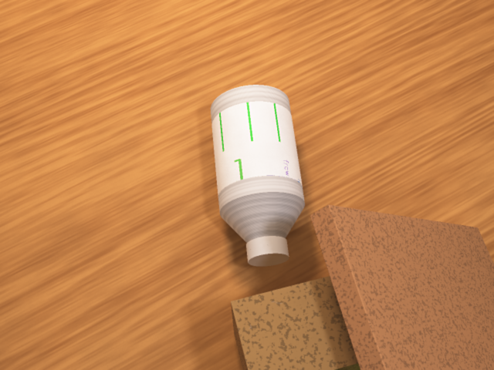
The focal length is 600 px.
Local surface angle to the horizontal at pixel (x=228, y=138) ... 39 deg
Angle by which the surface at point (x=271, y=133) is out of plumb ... 69 deg
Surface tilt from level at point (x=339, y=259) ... 47 deg
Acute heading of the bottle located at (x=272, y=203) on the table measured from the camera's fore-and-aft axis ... 6 deg
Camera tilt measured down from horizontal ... 66 deg
